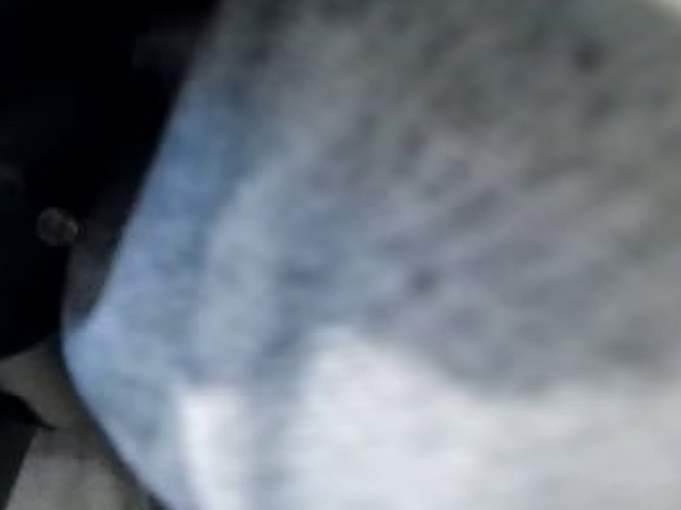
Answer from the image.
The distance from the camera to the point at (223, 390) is 6.1 centimetres.
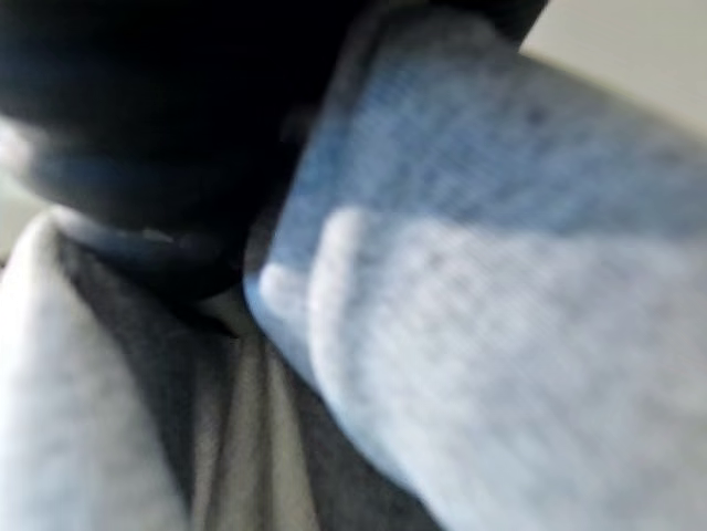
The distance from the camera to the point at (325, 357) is 6.4 centimetres.
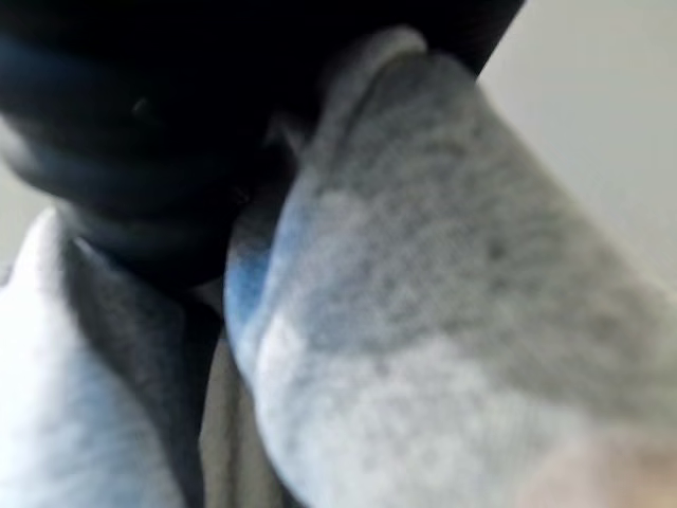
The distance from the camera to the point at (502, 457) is 5.7 centimetres.
